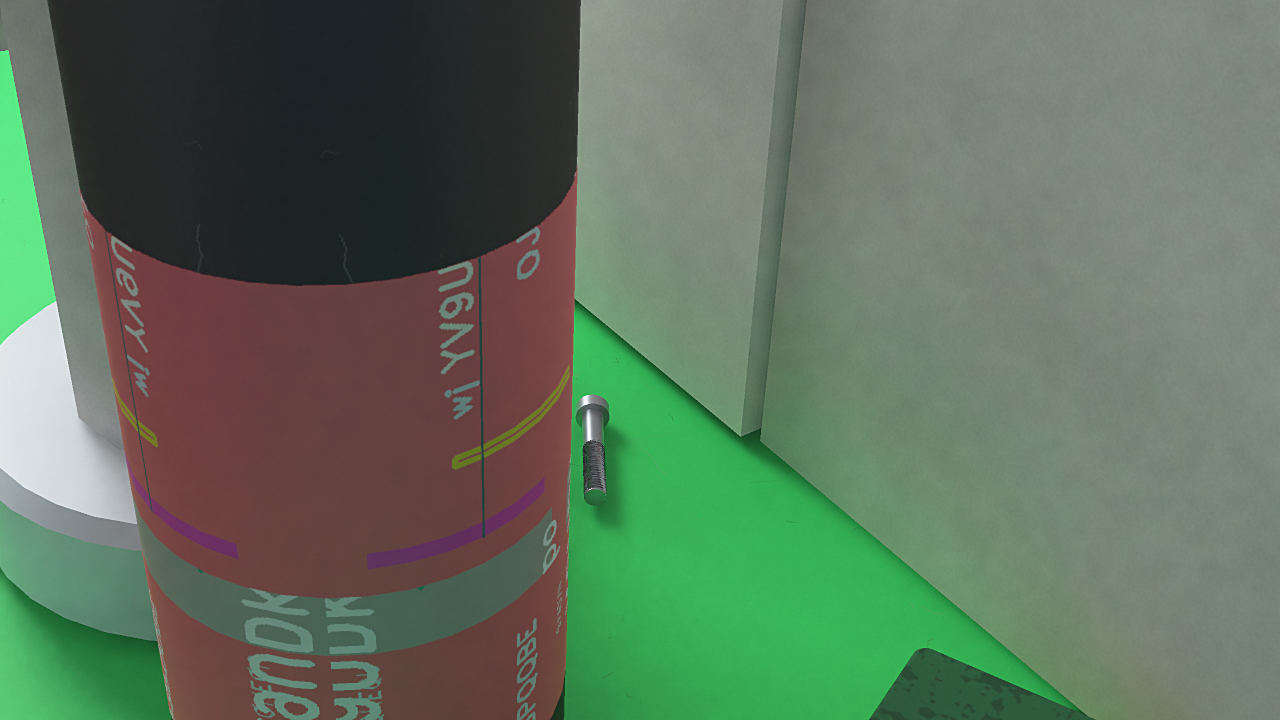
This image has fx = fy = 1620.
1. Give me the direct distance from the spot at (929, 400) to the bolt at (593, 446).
9.6 centimetres
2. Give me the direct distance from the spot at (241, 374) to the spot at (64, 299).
15.0 centimetres
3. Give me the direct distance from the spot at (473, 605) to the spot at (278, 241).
7.7 centimetres
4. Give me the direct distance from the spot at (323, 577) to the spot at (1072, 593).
17.9 centimetres
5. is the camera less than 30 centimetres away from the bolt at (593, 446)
no
